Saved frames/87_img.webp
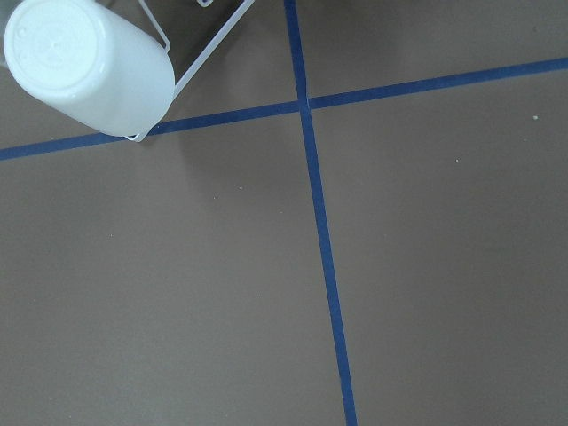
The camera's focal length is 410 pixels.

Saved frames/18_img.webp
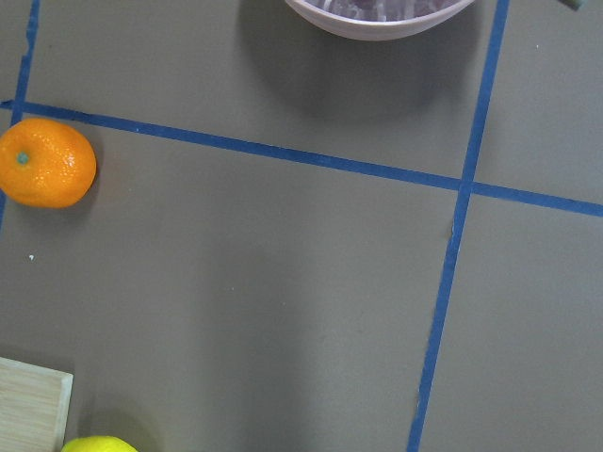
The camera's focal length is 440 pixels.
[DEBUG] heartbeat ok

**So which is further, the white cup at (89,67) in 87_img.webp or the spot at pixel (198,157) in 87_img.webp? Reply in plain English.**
Depth comparison of the white cup at (89,67) in 87_img.webp and the spot at pixel (198,157) in 87_img.webp: the farther is the spot at pixel (198,157) in 87_img.webp.

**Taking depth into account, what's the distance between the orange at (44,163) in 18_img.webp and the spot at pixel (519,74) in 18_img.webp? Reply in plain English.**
Measured point to point, the orange at (44,163) in 18_img.webp and the spot at pixel (519,74) in 18_img.webp are 38.9 cm apart.

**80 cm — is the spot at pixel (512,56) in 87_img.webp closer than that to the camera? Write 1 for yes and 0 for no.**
1

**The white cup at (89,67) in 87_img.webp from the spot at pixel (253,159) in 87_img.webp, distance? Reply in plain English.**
In the real scene, the white cup at (89,67) in 87_img.webp and the spot at pixel (253,159) in 87_img.webp are separated by 18.5 cm, point to point.

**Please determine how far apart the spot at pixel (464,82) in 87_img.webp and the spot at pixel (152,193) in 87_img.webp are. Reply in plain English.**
In the real scene, the spot at pixel (464,82) in 87_img.webp and the spot at pixel (152,193) in 87_img.webp are separated by 30.1 cm, point to point.

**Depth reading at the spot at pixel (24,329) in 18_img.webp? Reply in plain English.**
Along the camera's viewing axis, the spot at pixel (24,329) in 18_img.webp is 39.3 cm out.

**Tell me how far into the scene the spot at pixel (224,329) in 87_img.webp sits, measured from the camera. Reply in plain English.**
In camera coordinates, the spot at pixel (224,329) in 87_img.webp has a depth of 38.9 cm.

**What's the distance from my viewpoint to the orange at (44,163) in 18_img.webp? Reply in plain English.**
The orange at (44,163) in 18_img.webp is at a depth of 33.7 cm.

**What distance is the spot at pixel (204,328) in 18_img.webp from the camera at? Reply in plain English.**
Looking through the camera, the spot at pixel (204,328) in 18_img.webp is about 38.3 cm away.

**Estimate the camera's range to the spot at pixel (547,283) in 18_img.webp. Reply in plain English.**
Relative to the camera, the spot at pixel (547,283) in 18_img.webp sits at a depth of 36.5 cm.

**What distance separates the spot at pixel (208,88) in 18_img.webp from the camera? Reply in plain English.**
The z-distance from the camera to the spot at pixel (208,88) in 18_img.webp is 37.9 cm.

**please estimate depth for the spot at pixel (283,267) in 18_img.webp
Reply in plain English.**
The estimated depth of the spot at pixel (283,267) in 18_img.webp from the camera is 37.8 cm.

